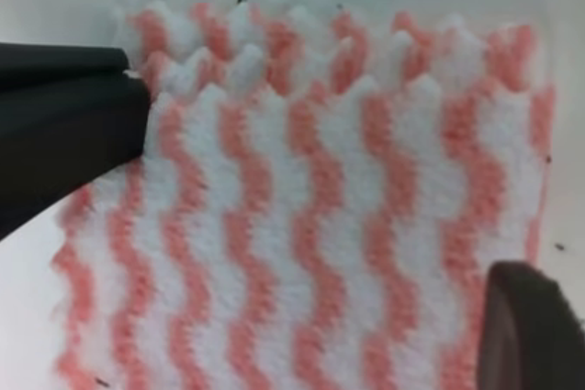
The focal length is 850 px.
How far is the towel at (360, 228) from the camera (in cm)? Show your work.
True size ≈ 8.9 cm
Edges: (63, 228), (537, 228)
Size in the image = 537 − 63 = 474 px
Distance = focal length × true size ÷ size in the image = 850 × 8.9 ÷ 474 = 16.0 cm
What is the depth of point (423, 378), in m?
0.144
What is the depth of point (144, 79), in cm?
16.4
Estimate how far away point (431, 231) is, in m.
0.141
